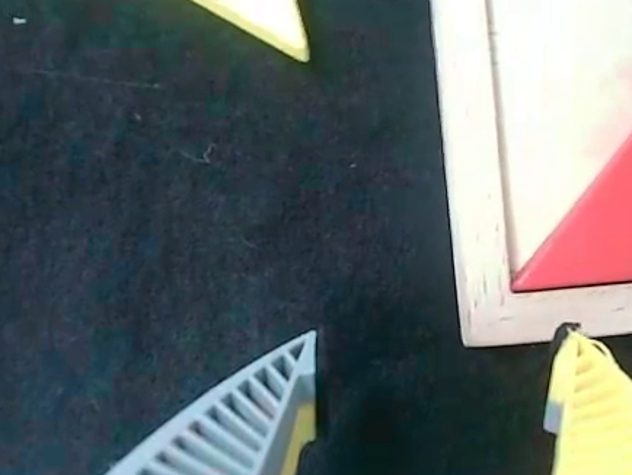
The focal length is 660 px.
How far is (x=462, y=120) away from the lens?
0.139 metres

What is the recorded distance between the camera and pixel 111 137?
143mm

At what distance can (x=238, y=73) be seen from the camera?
0.471ft

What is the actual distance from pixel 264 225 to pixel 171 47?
0.043 metres

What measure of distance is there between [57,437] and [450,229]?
0.090m

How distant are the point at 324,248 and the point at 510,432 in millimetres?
53

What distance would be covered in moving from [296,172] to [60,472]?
77mm

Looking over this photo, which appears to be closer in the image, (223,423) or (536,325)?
(223,423)

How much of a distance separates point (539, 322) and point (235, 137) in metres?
0.074

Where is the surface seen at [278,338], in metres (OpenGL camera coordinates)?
(-0.008, -0.021, -0.136)

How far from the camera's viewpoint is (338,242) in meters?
0.138

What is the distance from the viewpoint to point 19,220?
0.142 meters

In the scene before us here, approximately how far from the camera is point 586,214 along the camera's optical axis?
0.134 m

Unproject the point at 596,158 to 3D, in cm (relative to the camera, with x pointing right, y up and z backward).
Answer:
(5.8, 1.7, -13.6)

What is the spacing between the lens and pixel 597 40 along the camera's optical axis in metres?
0.139

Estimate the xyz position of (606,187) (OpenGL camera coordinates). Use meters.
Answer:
(0.060, 0.010, -0.135)

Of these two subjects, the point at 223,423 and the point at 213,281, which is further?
the point at 213,281

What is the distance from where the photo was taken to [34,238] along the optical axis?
0.142 m

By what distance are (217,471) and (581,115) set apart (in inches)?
3.96

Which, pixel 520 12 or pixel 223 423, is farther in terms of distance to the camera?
pixel 520 12

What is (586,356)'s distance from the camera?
113 mm
